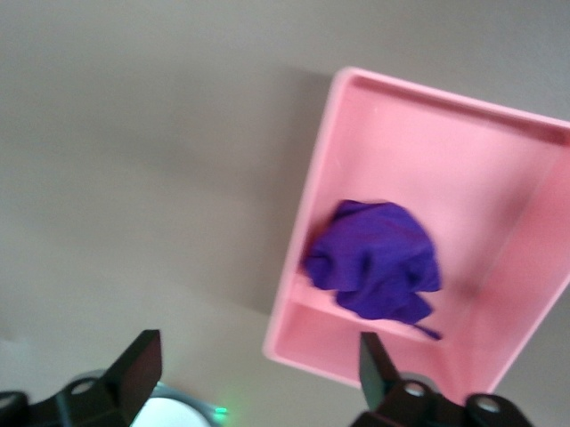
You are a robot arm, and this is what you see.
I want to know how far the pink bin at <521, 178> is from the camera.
364 mm
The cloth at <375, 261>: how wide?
138 mm
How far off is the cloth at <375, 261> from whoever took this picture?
361 mm
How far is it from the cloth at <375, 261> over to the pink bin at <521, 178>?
180 mm
